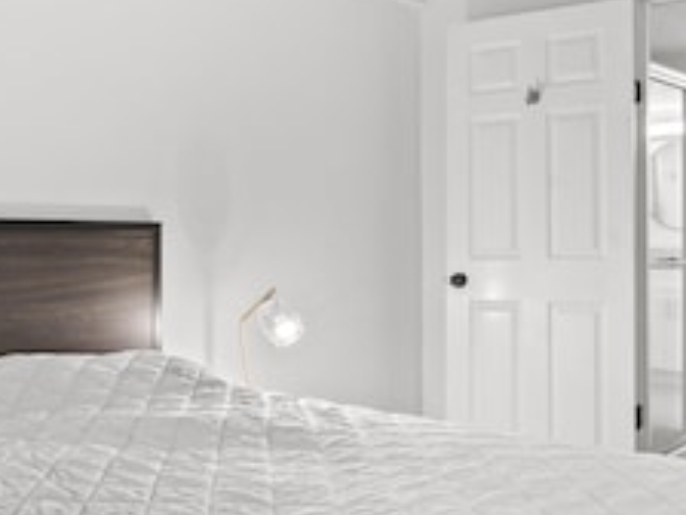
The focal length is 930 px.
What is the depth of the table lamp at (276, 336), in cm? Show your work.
Endpoints: (301, 314), (241, 381)
Physical span: about 32.6 cm
Apparent span = sqrt((301 - 241)^2 + (381 - 314)^2) = 90 px
Distance = focal length * physical span / apparent span = 930 * 32.6 / 90 = 336.9 cm
